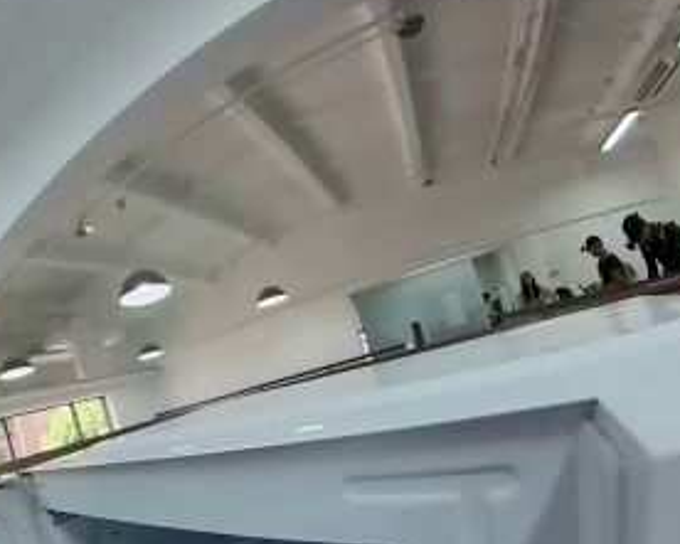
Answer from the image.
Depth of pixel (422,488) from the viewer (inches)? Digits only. 3.1
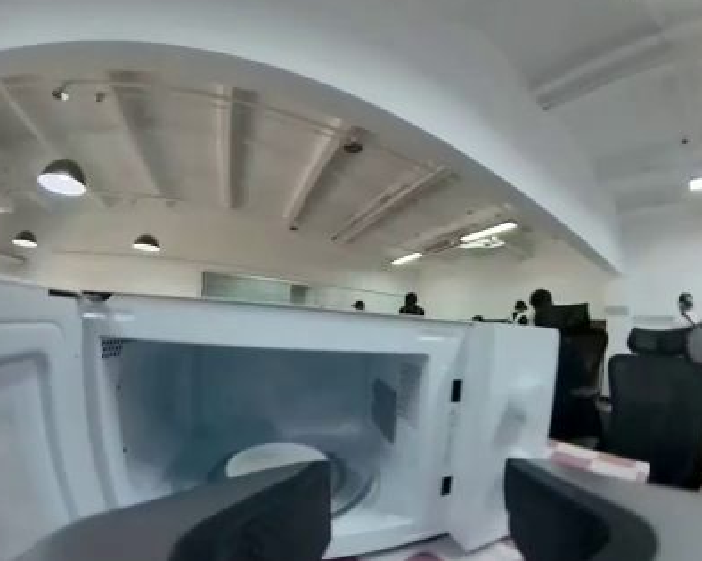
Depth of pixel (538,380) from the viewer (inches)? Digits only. 8.3
